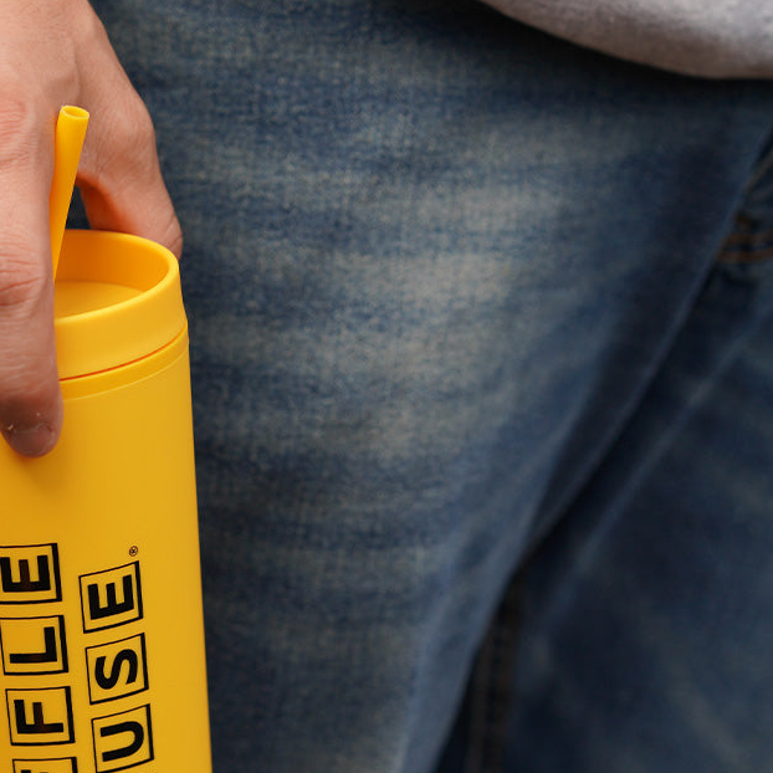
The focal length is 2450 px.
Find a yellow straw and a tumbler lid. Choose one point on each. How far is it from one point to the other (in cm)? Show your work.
Yellow straw: at (65, 172), depth ≈ 60.7 cm
Tumbler lid: at (87, 307), depth ≈ 63.4 cm
Gap across the image ≈ 3.1 cm
Depth gap = 63.4 − 60.7 = 2.7 cm
Total distance = √(gap across the image² + depth gap²) = √(3.1² + 2.7²) = 4.1 cm
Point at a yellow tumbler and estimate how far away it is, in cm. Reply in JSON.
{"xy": [71, 689], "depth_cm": 63.0}
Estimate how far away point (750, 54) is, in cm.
67.9
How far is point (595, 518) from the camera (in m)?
0.797
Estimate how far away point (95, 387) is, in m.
0.607
